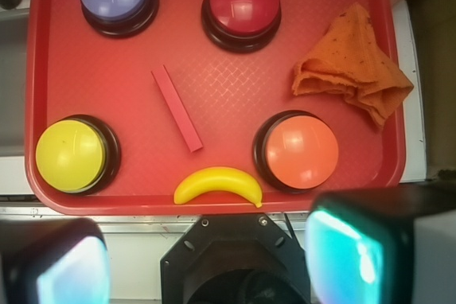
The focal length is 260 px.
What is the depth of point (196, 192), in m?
0.291
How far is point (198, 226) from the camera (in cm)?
29.5
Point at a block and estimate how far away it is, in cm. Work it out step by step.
Position in the image: (177, 109)
Endpoints: (157, 69), (197, 149)
Span in pixels = √((197 − 157)² + (149 − 69)²) = 89 px
Physical span ≈ 10.0 cm
Depth = focal length × physical span ÷ span in pixels = 260 × 10.0 ÷ 89 = 29.2 cm
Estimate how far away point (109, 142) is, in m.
0.288
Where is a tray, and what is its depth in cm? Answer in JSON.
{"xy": [229, 74], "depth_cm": 31.2}
